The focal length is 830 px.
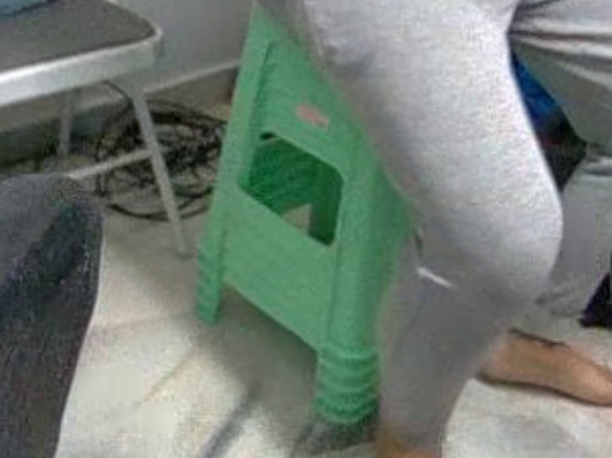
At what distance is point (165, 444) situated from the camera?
1.097 metres

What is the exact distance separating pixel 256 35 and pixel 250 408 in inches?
20.15

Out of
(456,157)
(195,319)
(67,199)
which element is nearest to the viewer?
(67,199)

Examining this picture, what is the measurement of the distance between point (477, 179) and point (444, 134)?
0.166ft

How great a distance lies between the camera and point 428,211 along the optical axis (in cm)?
77.4

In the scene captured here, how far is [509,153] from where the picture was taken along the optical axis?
757 millimetres

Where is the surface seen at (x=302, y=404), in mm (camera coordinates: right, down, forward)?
(-4, 247, 1183)

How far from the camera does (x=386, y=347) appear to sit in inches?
35.37

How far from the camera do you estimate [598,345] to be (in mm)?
1261

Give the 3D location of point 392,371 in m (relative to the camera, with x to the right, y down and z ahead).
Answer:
(0.093, 0.154, 0.905)

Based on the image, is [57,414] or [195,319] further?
[195,319]

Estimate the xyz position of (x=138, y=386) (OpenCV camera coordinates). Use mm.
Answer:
(-233, 219, 1169)

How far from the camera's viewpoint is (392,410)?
0.938 m

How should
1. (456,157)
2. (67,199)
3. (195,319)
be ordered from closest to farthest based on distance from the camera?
(67,199) < (456,157) < (195,319)

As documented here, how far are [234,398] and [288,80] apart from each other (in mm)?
460

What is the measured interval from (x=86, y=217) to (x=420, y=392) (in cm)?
82.7

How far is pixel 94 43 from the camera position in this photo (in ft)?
3.785

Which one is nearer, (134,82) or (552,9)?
(552,9)

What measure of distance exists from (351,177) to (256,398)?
396 mm

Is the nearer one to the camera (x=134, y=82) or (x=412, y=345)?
(x=412, y=345)

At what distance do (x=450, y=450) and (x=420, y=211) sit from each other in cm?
48.2

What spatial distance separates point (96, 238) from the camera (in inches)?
3.96

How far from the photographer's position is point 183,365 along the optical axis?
1211 millimetres
